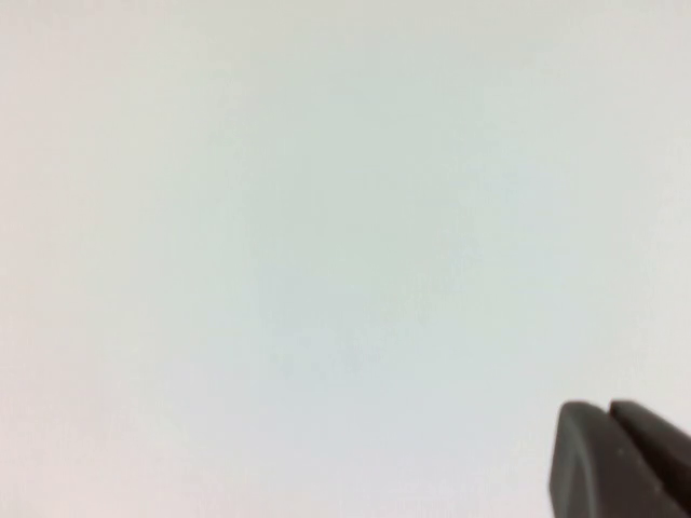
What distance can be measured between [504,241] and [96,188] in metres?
0.23

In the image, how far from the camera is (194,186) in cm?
36.5

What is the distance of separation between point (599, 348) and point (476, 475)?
0.314ft

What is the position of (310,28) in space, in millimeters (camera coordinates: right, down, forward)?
(-14, -126, 349)

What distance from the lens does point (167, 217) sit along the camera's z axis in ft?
1.21

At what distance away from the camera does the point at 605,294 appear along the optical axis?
345 mm

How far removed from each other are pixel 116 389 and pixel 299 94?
19.8 cm

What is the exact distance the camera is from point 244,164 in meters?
0.36

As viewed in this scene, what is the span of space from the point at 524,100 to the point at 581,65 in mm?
33

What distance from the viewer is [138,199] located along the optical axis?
1.211ft

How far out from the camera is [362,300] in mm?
359

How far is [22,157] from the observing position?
37.4 centimetres

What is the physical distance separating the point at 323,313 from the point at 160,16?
18.4 centimetres

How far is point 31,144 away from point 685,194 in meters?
0.35

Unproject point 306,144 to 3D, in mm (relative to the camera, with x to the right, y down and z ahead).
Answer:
(-17, -66, 355)

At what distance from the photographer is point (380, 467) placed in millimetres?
365

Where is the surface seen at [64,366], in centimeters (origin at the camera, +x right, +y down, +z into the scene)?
(-15.9, 5.9, 38.3)

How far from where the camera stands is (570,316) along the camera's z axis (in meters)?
0.35
